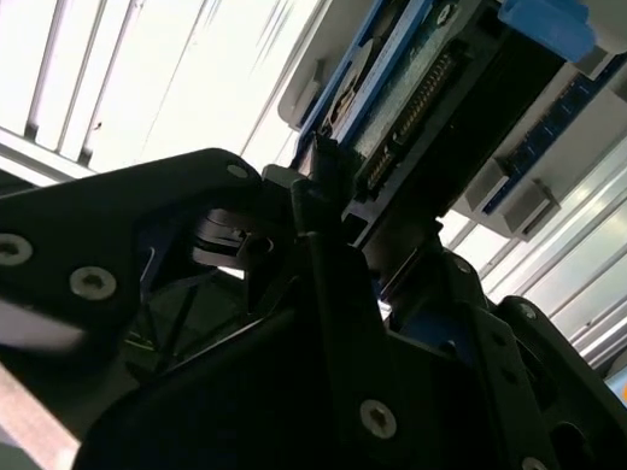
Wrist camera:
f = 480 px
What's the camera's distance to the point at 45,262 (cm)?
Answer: About 6.8 cm.
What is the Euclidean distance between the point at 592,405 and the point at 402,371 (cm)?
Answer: About 4.5 cm.
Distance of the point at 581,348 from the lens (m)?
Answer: About 0.439 m.
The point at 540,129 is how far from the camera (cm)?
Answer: About 30.6 cm.
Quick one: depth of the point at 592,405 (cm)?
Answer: About 9.6 cm.
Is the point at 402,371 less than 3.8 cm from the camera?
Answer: No.
